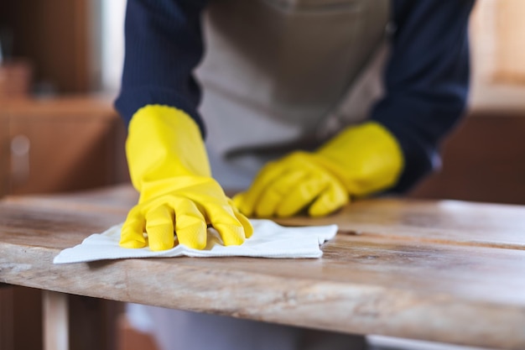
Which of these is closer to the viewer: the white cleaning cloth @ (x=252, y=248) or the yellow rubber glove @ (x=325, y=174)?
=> white cleaning cloth
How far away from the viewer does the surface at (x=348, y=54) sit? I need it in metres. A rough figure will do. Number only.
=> 1.39
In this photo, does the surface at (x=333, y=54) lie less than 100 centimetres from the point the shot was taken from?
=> no
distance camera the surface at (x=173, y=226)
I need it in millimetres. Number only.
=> 910
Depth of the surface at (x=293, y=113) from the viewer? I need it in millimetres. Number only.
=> 1418
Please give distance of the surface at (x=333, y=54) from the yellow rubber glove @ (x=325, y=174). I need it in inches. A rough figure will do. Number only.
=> 11
